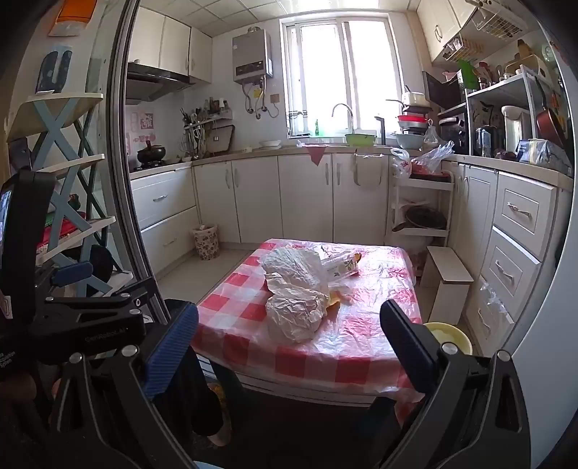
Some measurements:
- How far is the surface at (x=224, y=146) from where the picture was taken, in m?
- 1.940 m or so.
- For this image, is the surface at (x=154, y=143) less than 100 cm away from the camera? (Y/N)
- N
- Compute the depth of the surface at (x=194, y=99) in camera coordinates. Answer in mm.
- Estimated at 1896 mm.
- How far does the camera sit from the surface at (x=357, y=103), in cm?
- Roughly 167.2 cm.
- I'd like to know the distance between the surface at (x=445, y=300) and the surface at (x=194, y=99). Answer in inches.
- ~107.8 in
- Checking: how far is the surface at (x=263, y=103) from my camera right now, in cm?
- Depth: 180.0 cm.
